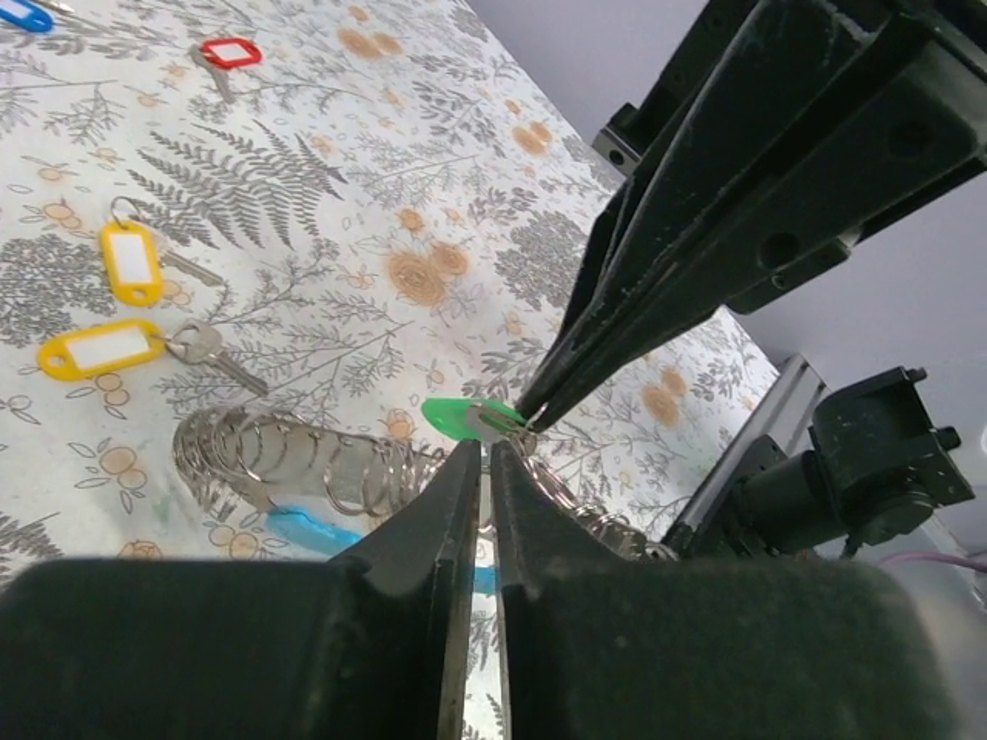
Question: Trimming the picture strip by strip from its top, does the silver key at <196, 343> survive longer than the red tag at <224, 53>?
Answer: yes

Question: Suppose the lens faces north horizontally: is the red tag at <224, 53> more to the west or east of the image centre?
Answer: west

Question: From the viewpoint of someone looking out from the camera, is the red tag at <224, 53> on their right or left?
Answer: left

